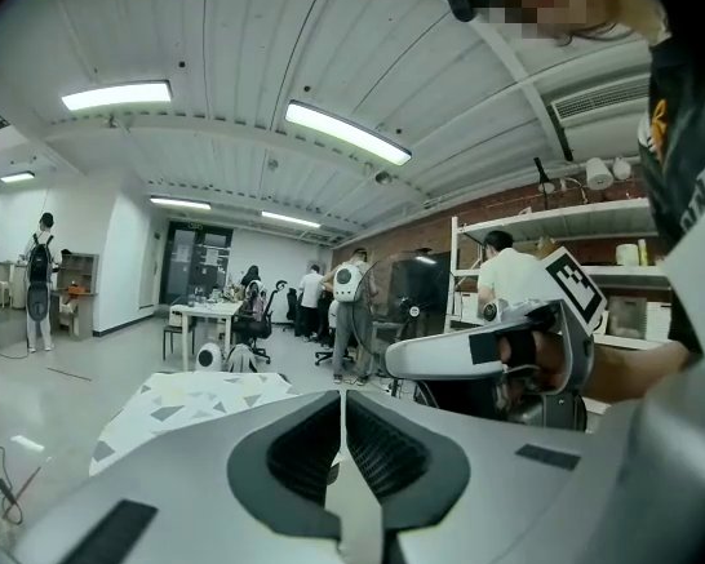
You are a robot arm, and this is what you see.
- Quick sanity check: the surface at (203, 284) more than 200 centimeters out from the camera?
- yes
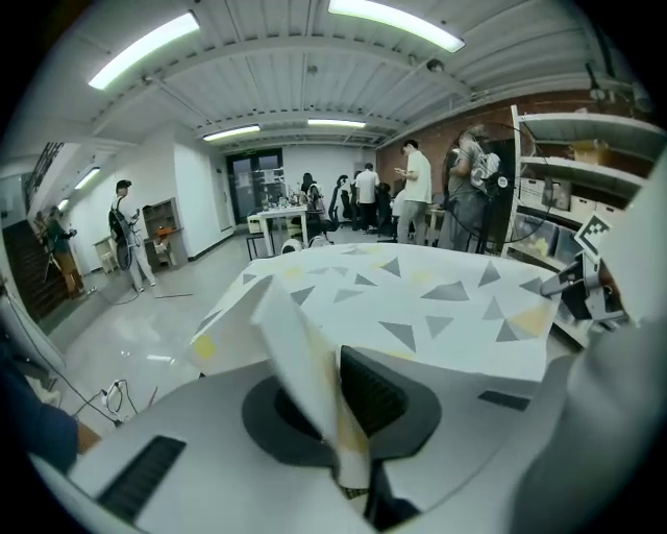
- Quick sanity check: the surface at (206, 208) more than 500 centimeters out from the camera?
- no
